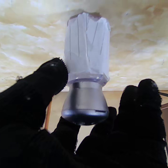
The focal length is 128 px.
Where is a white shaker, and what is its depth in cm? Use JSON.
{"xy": [86, 63], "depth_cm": 9.4}
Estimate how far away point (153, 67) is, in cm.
20.8
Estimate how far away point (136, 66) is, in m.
0.208
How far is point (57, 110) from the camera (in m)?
0.385
